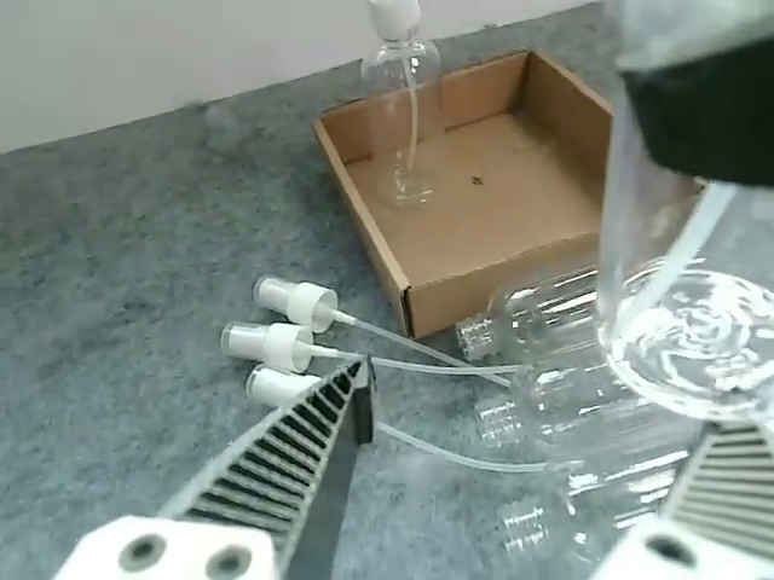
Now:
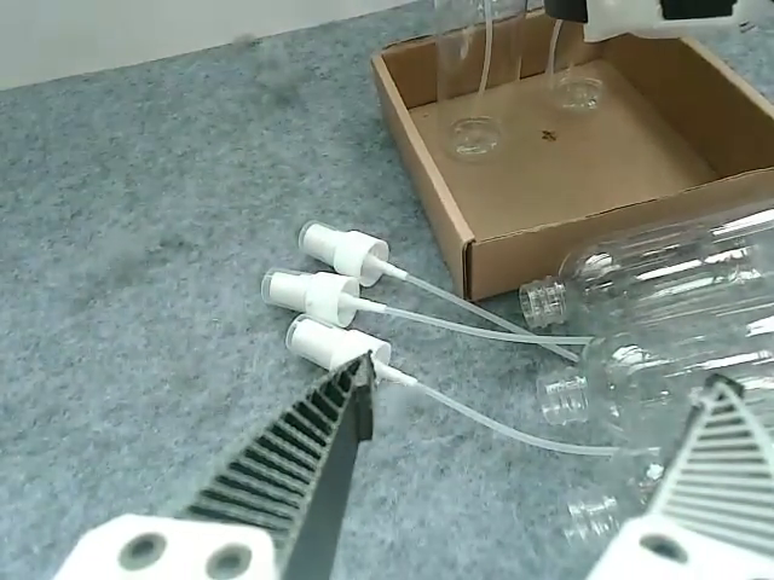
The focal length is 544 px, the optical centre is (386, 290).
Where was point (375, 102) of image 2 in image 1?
[320, 157]
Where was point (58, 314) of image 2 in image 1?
[27, 380]
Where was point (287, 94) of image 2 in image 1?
[236, 155]
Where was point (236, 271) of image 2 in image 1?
[197, 327]
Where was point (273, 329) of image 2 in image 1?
[235, 380]
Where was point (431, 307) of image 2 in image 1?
[379, 348]
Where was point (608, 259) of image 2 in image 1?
[530, 294]
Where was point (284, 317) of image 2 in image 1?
[244, 367]
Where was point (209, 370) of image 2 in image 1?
[176, 423]
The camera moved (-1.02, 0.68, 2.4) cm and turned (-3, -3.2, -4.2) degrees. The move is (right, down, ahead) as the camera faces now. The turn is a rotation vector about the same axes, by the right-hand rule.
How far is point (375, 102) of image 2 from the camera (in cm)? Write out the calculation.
Same point in image 1: (320, 157)
Lens distortion: small
Corrected for the turn = (320, 157) rotated by (3, 3.2, 4.2) degrees = (361, 124)
Disparity in y = 124 - 102 = 22 px
Pixels from centre = 124 - 290 = -166 px
Depth = (focal length * move down - pixels from centre * move ahead) / disparity = (544 * 0.68 - (-166) * 2.4) / 22 = (369.92 - (-398.4)) / 22 = 768.32 / 22 = 34.9 cm
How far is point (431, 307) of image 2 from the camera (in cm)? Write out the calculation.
Same point in image 1: (379, 348)
Lens distortion: small
Corrected for the turn = (379, 348) rotated by (3, 3.2, 4.2) degrees = (406, 320)
Disparity in x = 406 - 431 = -25 px
Pixels from centre = 406 - 386 = 20 px
Depth = (focal length * move right - pixels from centre * move ahead) / disparity = (544 * (-1.02) - 20 * 2.4) / (-25) = (-554.88 - 48) / (-25) = -602.88 / (-25) = 24.1 cm
